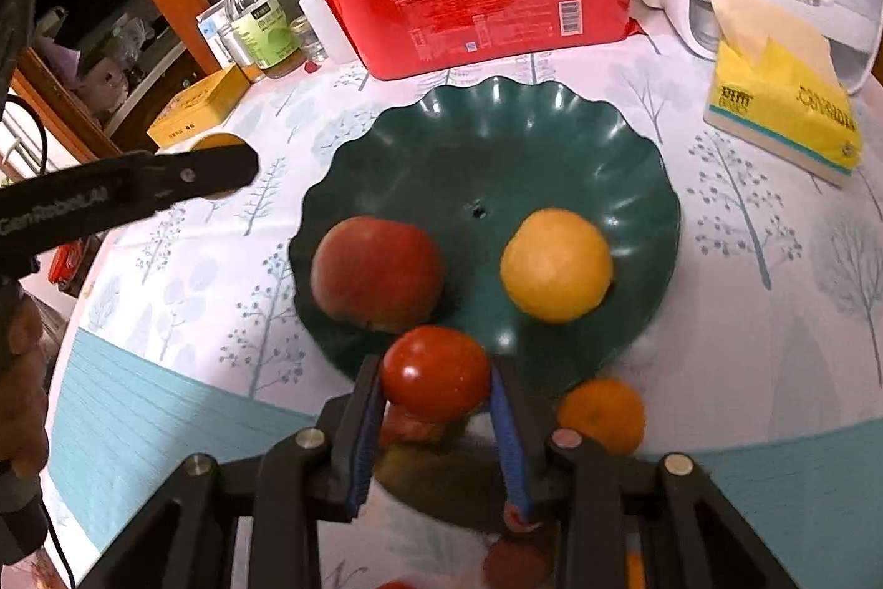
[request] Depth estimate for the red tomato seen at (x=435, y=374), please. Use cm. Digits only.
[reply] 10.3
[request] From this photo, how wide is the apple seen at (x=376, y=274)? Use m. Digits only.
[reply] 0.066
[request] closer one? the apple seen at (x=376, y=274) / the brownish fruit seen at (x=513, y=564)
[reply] brownish fruit
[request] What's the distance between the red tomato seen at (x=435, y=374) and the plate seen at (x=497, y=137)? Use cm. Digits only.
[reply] 20.8
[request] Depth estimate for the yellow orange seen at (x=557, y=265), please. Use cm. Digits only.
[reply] 15.8
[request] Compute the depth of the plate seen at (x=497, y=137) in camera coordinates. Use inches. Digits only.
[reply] 10.4
